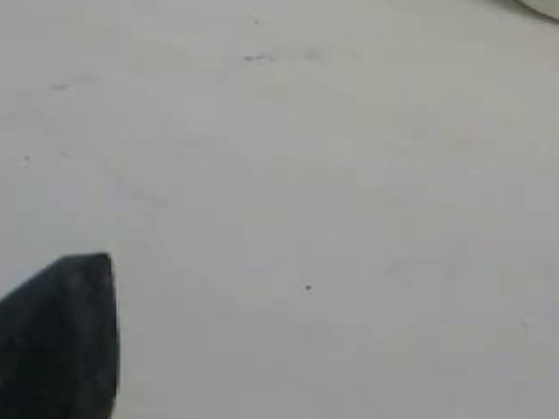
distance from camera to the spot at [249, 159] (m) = 0.327
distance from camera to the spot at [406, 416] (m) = 0.280
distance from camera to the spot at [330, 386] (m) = 0.280
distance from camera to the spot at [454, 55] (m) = 0.396
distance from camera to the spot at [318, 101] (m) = 0.354
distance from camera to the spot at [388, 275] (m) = 0.310
